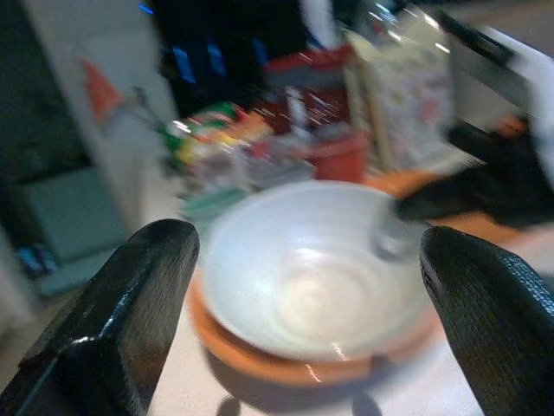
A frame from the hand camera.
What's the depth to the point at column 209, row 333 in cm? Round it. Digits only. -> 21
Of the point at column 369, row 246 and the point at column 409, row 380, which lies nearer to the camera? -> point at column 409, row 380
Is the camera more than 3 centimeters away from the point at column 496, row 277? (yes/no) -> Yes.
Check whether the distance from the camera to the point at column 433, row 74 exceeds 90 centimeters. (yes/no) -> No.
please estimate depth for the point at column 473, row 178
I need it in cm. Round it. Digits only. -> 19
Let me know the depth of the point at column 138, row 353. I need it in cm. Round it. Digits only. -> 7
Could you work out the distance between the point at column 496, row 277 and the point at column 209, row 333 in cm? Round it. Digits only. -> 18
